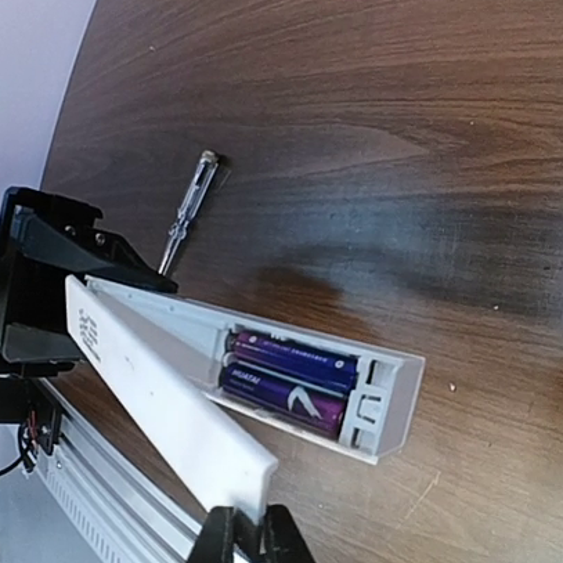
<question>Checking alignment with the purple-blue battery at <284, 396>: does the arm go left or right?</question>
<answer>right</answer>
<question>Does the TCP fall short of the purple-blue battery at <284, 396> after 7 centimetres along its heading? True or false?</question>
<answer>false</answer>
